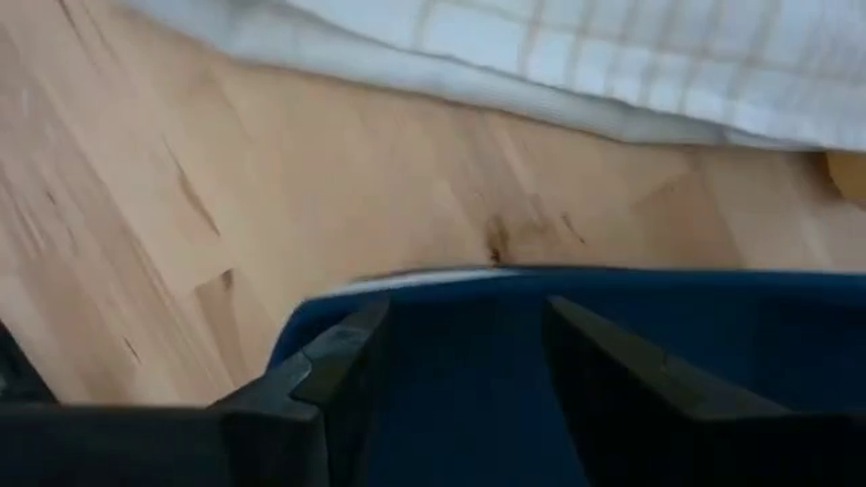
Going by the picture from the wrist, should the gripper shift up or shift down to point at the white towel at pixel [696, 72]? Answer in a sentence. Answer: Seen from the hand camera, aiming at the white towel at pixel [696, 72] calls for a shift up.
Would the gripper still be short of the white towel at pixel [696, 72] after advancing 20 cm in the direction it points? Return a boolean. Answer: False
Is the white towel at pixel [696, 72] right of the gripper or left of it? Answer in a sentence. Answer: Aligning the TCP with the white towel at pixel [696, 72] requires a shift to the right.
